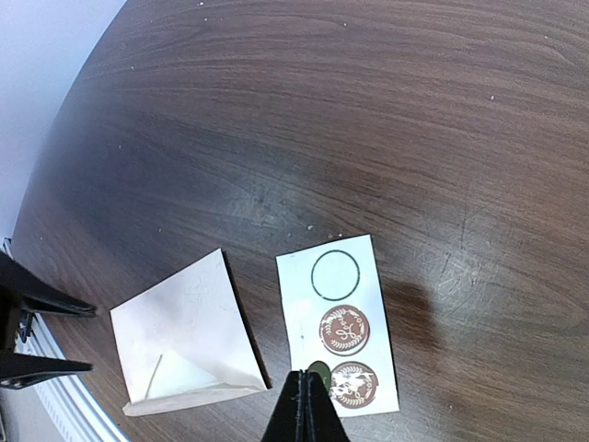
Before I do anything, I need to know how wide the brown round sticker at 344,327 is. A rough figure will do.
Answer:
Around 32 mm across.
